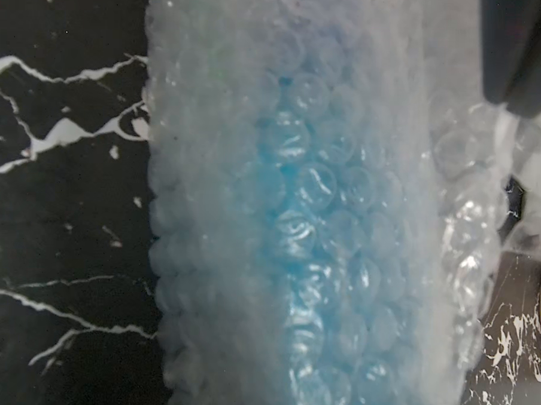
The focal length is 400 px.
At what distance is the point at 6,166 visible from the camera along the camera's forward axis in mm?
100

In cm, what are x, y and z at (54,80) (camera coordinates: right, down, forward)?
(-5.1, -2.8, 10.8)

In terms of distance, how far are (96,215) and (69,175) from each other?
0.011 metres

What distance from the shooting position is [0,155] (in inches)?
3.92

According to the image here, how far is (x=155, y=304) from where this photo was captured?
0.115 meters

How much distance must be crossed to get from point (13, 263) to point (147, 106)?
0.159 feet

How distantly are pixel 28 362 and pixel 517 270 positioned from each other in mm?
328

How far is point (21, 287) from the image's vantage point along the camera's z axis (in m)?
0.099

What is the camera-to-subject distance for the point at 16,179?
101 millimetres

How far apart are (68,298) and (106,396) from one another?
2.4 centimetres

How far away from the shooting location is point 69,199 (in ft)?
0.349

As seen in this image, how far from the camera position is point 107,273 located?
109 mm

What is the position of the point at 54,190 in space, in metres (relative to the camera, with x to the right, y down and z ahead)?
(-0.050, -0.003, 0.105)

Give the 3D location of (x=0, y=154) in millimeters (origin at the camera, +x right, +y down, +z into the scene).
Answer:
(-58, -10, 100)

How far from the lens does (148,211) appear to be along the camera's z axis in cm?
11.7

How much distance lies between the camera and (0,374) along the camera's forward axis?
95mm
